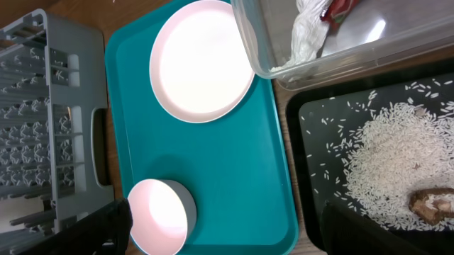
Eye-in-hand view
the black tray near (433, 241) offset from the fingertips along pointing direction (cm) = 10
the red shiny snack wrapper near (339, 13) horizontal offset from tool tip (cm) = right 13
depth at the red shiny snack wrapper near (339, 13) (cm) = 26
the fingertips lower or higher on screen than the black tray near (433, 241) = higher
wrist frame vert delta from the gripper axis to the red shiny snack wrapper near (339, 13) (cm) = up 8
